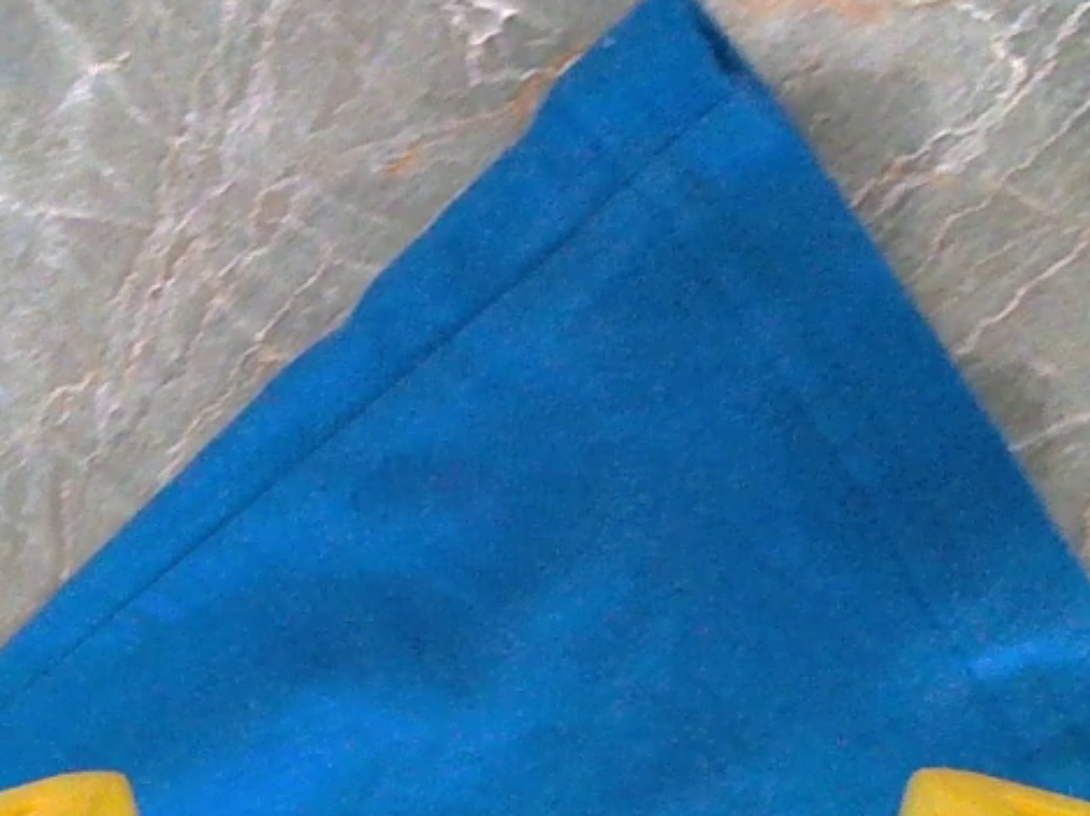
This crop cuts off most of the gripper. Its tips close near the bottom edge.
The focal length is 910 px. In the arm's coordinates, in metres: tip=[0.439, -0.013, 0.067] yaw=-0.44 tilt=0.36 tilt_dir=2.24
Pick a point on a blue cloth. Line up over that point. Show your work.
Blue cloth: pixel (520, 678)
Where the gripper would land: (610, 628)
Gap right in the image ≈ -0.014 m
Gap up in the image ≈ -0.010 m
Image right, in the arm's axes = (cos(yaw), sin(yaw)) = (cos(-0.44), sin(-0.44)) = (0.905, -0.426)
Image up, in the arm's axes = (-sin(yaw), cos(yaw)) = (0.426, 0.905)
Move = gap right · image right + gap up · image up = -0.014 · (0.905, -0.426) + (-0.010) · (0.426, 0.905) = (-0.017, -0.003) m
New position = tip + move = (0.439, -0.013) + (-0.017, -0.003) = (0.422, -0.016) m
Distance to move = √((-0.017)² + (-0.003)²) = 0.017 m
Already lined up (within 0.02 m)? 0.017 < 0.02, so yes
